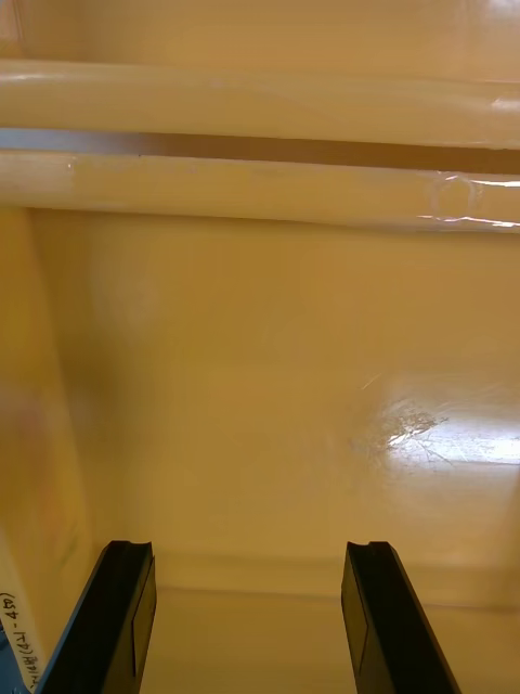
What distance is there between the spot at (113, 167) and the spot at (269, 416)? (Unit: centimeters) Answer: 15 cm
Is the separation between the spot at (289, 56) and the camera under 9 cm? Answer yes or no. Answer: no
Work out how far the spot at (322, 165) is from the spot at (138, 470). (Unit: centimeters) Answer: 20 cm
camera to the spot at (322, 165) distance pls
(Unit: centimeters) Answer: 11 cm
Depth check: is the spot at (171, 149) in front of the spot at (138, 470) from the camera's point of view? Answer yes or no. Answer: yes
